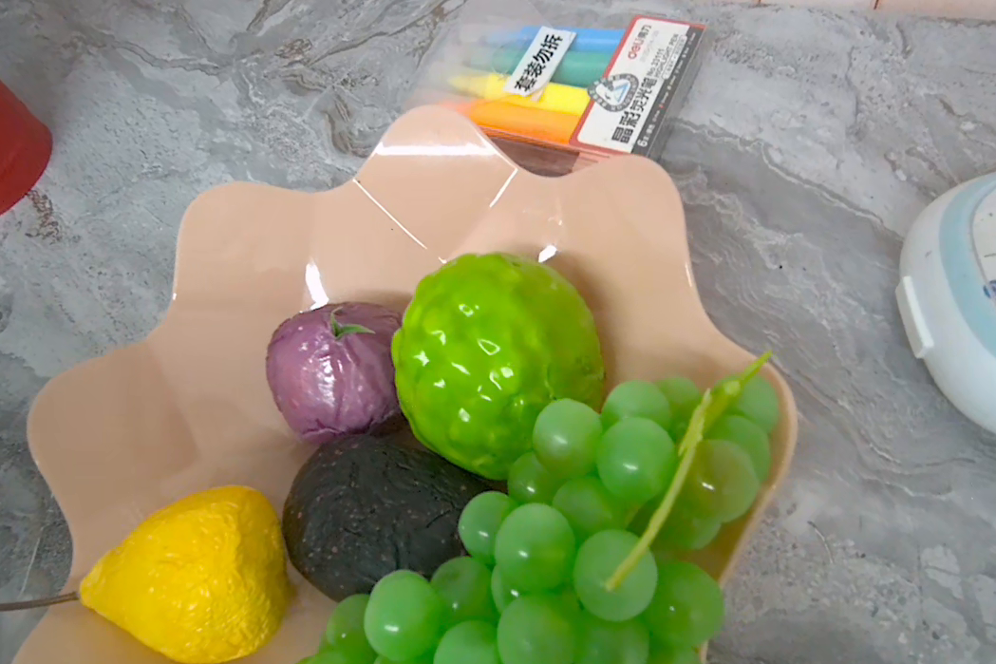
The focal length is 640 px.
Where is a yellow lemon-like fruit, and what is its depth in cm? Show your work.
Position in the image: (192, 582)
Endpoints: (146, 520), (260, 646)
Size in pixels = sqrt((260 - 146)^2 + (646 - 520)^2) = 170 px
Real size ≈ 5.0 cm
Distance = focal length * real size / size in pixels = 640 * 5.0 / 170 = 18.8 cm
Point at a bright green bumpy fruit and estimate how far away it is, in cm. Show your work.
Position in the image: (496, 349)
Endpoints: (409, 421), (576, 291)
Size in pixels = sqrt((576 - 409)^2 + (421 - 291)^2) = 212 px
Real size ≈ 6.8 cm
Distance = focal length * real size / size in pixels = 640 * 6.8 / 212 = 20.5 cm
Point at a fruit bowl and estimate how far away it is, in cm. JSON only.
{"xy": [159, 420], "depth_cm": 25.0}
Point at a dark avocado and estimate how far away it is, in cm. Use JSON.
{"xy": [375, 499], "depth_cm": 20.1}
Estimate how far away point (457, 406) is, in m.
0.20
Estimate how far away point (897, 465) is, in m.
0.23
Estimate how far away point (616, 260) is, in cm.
23.9
